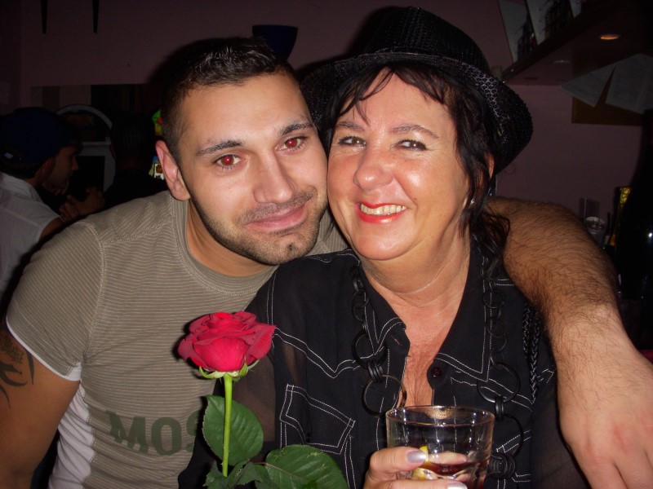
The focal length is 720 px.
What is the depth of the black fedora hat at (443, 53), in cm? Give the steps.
Endpoints: (303, 79), (531, 138)
True size ≈ 25.7 cm
Size in the image = √((531 − 303)² + (138 − 79)²) = 236 px
Depth = focal length × true size ÷ size in the image = 720 × 25.7 ÷ 236 = 78.4 cm
